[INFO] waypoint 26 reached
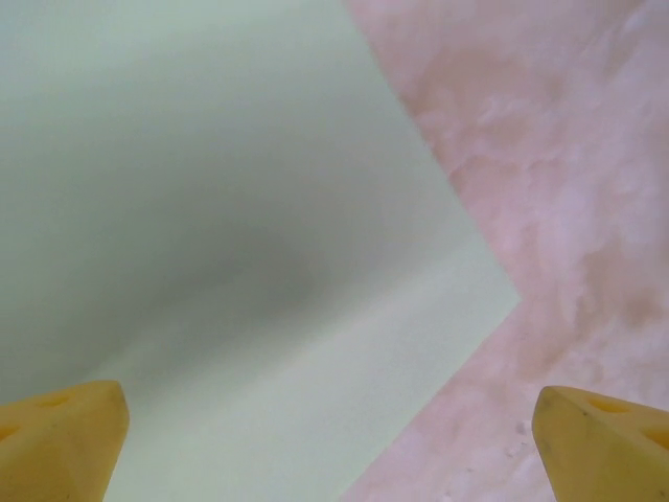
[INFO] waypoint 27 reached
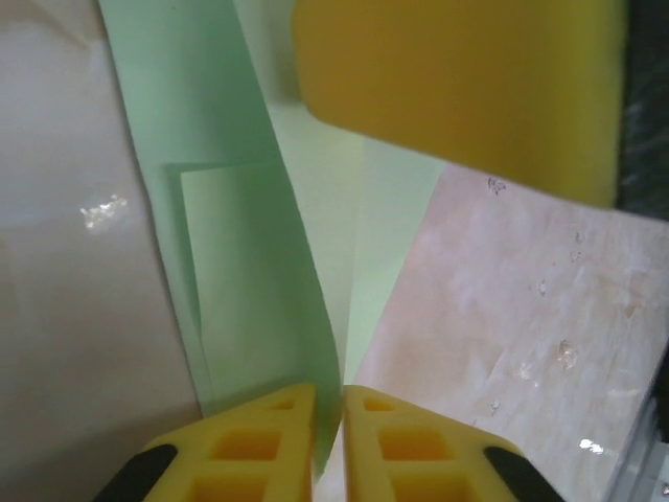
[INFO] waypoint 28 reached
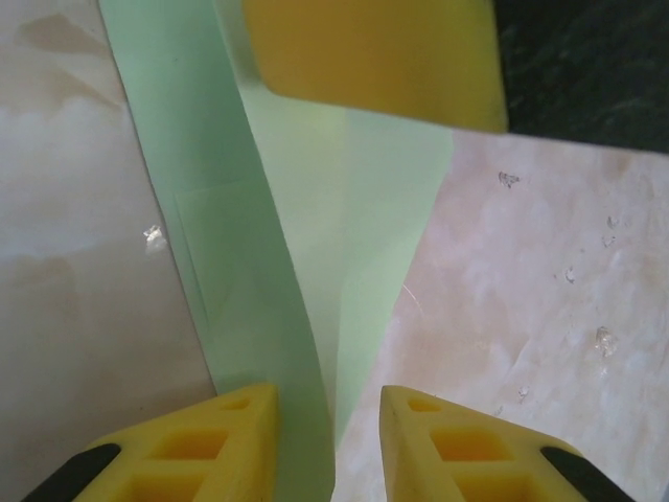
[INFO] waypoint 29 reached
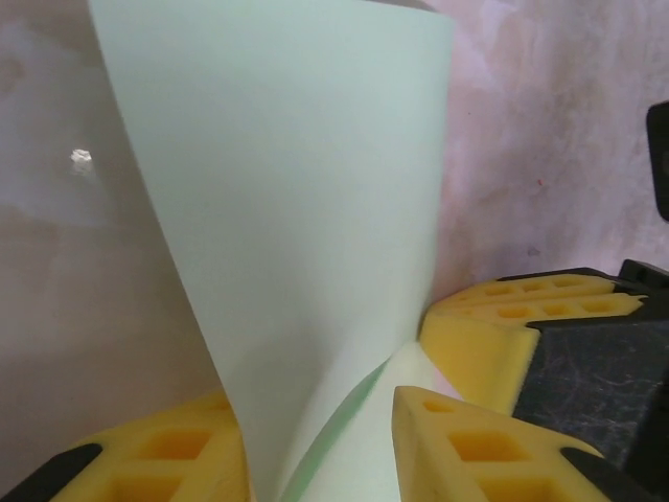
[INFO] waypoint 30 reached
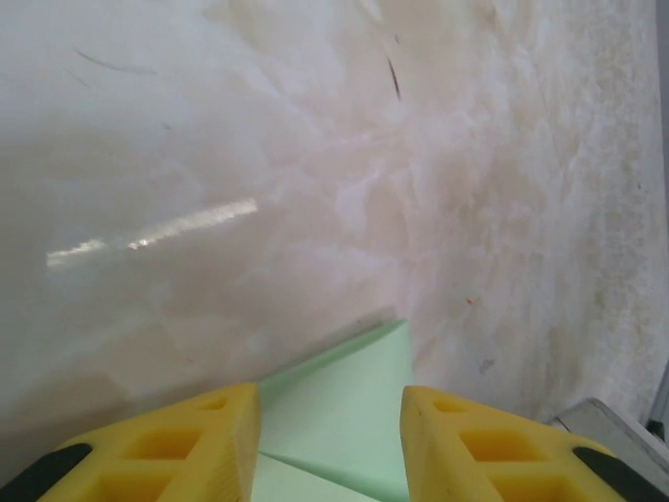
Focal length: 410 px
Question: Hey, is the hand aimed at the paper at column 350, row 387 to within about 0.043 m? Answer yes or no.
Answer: yes

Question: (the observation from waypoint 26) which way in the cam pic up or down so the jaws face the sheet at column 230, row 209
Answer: up

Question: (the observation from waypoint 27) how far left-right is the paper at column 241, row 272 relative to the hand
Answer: 0.019 m to the left

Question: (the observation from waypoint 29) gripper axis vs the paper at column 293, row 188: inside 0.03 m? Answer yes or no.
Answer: no

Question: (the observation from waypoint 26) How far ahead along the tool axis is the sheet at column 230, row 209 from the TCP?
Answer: 0.042 m

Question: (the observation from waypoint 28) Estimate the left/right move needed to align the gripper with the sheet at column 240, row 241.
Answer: 0.022 m to the left

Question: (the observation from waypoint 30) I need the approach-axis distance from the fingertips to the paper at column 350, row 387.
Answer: 0.022 m

